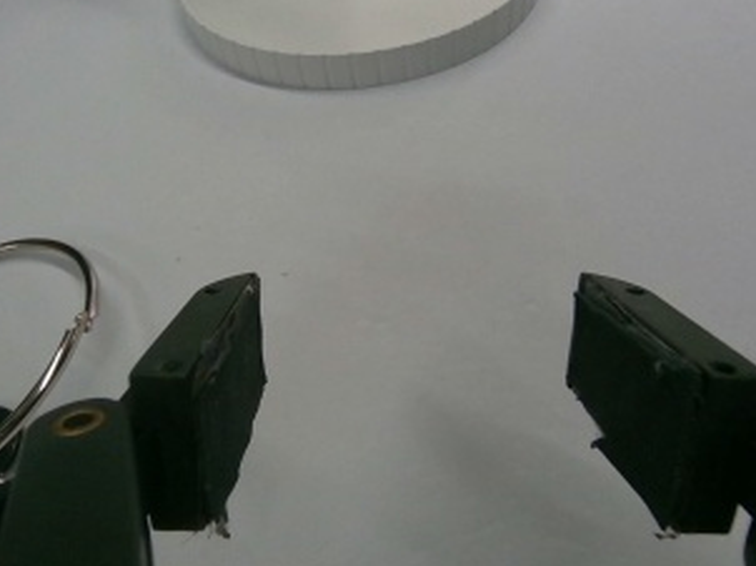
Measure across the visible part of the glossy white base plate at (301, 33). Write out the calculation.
Real size ≈ 13.3 cm
Edge pixels: (194, 33), (509, 33)
Apparent size = 509 - 194 = 315 px
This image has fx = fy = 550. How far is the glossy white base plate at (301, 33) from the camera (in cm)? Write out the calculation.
Depth = focal length · real size / apparent size = 550 · 13.3 / 315 = 23.2 cm
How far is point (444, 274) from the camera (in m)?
0.164
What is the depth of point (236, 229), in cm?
18.1
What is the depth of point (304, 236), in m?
0.177
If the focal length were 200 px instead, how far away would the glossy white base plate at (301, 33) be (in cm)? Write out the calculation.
Depth = focal length · real size / apparent size = 200 · 13.3 / 315 = 8.4 cm
